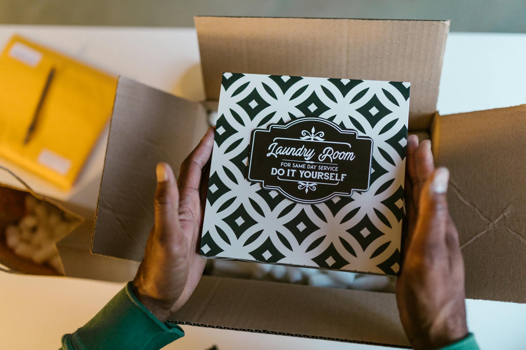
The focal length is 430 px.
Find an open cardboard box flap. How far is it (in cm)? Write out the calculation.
Position in the image: (329, 52)
Opposite edges: (199, 42), (441, 63)
Span in the image = sqrt((441 - 199)^2 + (63 - 42)^2) = 243 px
Actual span ≈ 29.2 cm
Distance = focal length * actual span / span in the image = 430 * 29.2 / 243 = 51.7 cm
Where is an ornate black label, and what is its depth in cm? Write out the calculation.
Position in the image: (310, 160)
Opposite edges: (249, 156), (370, 163)
Span in the image = sqrt((370 - 249)^2 + (163 - 156)^2) = 121 px
Actual span ≈ 12.4 cm
Distance = focal length * actual span / span in the image = 430 * 12.4 / 121 = 44.1 cm
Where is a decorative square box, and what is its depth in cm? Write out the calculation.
Position in the image: (315, 194)
Opposite edges: (208, 200), (405, 146)
Span in the image = sqrt((405 - 208)^2 + (200 - 146)^2) = 204 px
Actual span ≈ 21.0 cm
Distance = focal length * actual span / span in the image = 430 * 21.0 / 204 = 44.3 cm
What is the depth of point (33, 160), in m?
0.631
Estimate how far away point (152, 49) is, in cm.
65.3
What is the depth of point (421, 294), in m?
0.368
